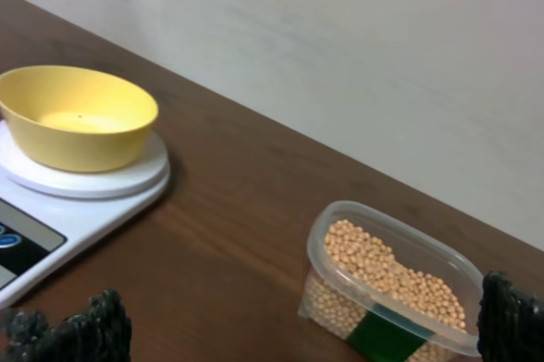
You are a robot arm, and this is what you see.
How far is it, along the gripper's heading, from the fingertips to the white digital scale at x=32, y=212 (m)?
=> About 0.159 meters.
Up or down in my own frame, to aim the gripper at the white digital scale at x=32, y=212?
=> Go down.
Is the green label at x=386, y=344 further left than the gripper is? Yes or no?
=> No.
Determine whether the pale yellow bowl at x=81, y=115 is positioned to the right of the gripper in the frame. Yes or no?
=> No.
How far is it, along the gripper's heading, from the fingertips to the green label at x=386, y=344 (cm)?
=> 12.4 centimeters from the fingertips.
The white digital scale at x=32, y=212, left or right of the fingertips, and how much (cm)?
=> Just about 19.7 centimeters left.
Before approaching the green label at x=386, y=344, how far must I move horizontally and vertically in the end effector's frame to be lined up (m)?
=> Move 0.069 meters right and 0.142 meters down.
